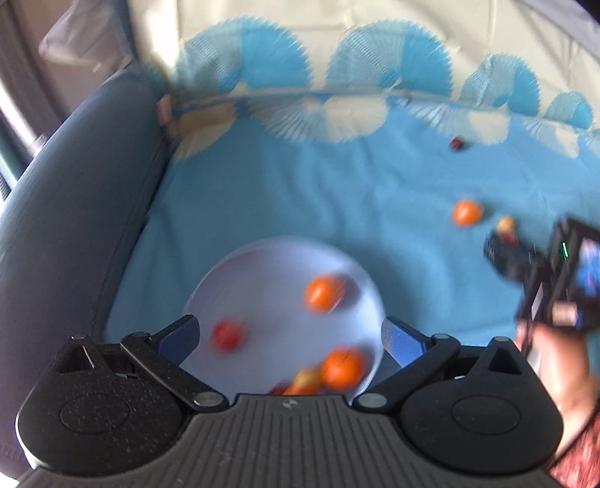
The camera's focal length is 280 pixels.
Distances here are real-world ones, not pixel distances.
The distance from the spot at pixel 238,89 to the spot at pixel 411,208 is 15.0in.
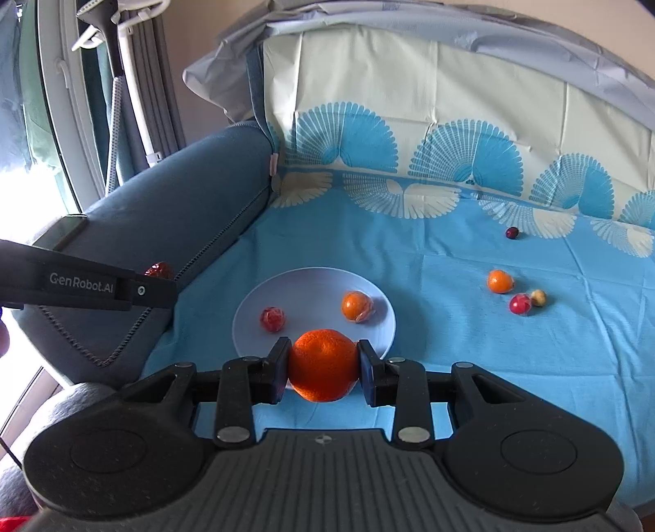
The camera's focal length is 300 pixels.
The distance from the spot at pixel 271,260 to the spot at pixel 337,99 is 15.7in.
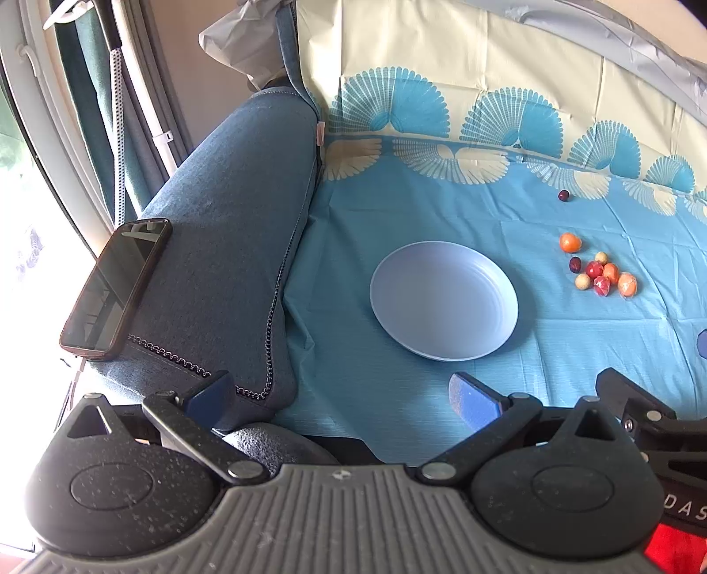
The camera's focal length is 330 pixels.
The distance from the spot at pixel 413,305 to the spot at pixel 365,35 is 22.1in.
